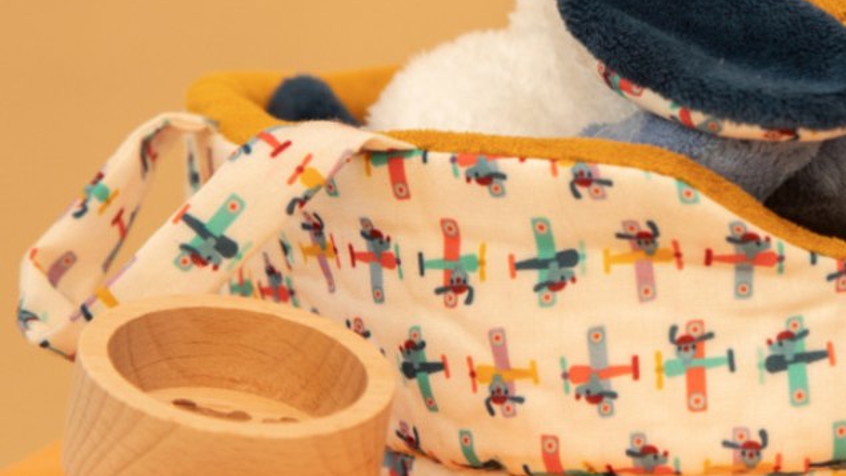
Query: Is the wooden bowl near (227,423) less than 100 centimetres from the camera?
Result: Yes
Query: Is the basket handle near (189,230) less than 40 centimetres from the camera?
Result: No
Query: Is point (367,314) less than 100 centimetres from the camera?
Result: Yes
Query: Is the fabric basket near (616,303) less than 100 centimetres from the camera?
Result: Yes
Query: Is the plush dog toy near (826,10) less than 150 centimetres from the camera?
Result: Yes
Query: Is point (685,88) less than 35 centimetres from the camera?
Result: No
